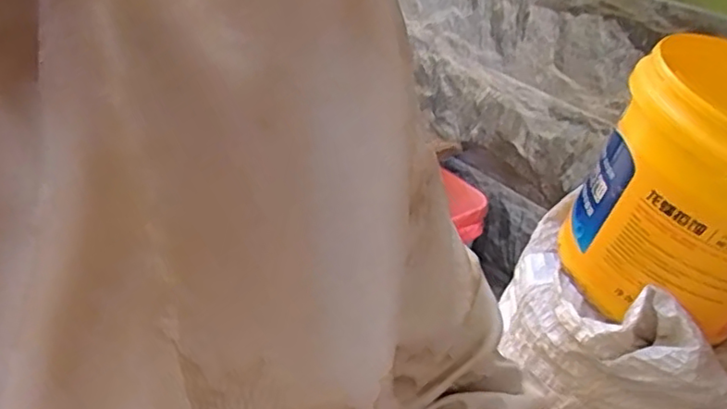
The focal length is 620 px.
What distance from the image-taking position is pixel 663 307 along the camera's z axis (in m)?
0.64

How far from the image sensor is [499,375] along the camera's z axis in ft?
0.94

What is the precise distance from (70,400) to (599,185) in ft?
2.19

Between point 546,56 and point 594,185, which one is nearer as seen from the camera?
point 594,185

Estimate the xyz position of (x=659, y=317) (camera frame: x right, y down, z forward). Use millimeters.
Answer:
(310, 118, 643)

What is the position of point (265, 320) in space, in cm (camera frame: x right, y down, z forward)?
(-2.5, 3.0, 16.1)

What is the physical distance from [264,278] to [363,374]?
0.04 m

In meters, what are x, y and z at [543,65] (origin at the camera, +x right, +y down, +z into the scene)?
(0.307, -0.237, 1.044)

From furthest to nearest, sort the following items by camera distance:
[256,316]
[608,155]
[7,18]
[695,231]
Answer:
[608,155] > [695,231] > [256,316] > [7,18]

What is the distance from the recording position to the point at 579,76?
991mm

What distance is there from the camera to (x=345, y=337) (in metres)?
0.17

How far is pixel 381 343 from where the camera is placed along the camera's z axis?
6.62 inches

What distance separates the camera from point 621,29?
0.91 m

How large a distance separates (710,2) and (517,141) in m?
0.38

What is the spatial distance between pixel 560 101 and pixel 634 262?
0.44m

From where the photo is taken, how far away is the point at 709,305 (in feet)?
2.10

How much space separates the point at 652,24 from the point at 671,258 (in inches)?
16.05

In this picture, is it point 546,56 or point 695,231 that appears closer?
point 695,231

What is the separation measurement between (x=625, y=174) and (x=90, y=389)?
2.087 ft

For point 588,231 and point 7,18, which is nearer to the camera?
point 7,18

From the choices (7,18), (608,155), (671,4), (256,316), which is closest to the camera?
(7,18)

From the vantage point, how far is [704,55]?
749mm

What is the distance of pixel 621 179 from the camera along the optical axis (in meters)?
0.66
